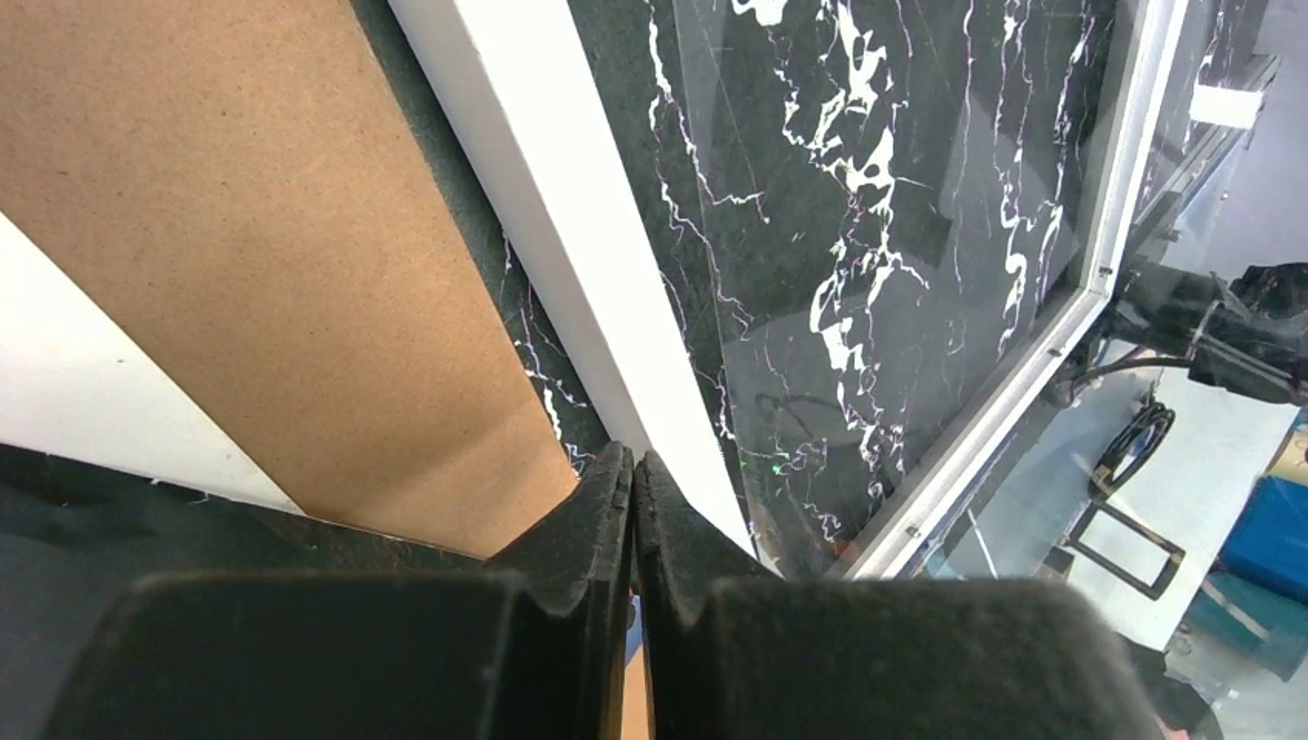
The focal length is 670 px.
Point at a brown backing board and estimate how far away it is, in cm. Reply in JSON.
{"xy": [219, 188], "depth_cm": 10.5}
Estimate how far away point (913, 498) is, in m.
0.352
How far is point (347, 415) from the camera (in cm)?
13.5
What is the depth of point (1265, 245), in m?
0.749
